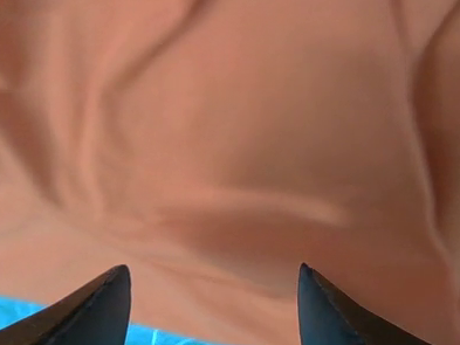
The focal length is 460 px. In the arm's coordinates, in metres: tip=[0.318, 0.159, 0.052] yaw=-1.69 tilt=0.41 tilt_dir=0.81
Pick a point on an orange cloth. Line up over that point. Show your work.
Orange cloth: pixel (212, 116)
Going straight down, the gripper lands at: (248, 212)
Error right in the image ≈ -0.015 m
Error up in the image ≈ 0.038 m
Image right, in the arm's axes = (cos(yaw), sin(yaw)) = (cos(-1.69), sin(-1.69)) = (-0.119, -0.993)
Image up, in the arm's axes = (-sin(yaw), cos(yaw)) = (0.993, -0.119)
Move = error right × image right + error up × image up = -0.015 × (-0.119, -0.993) + 0.038 × (0.993, -0.119) = (0.040, 0.010) m
New position = tip + move = (0.318, 0.159) + (0.040, 0.010) = (0.358, 0.169) m
Length of the move = √(0.040² + 0.010²) = 0.041 m
Lined up before the move (within 0.02 m)? 0.041 ≥ 0.02, so no
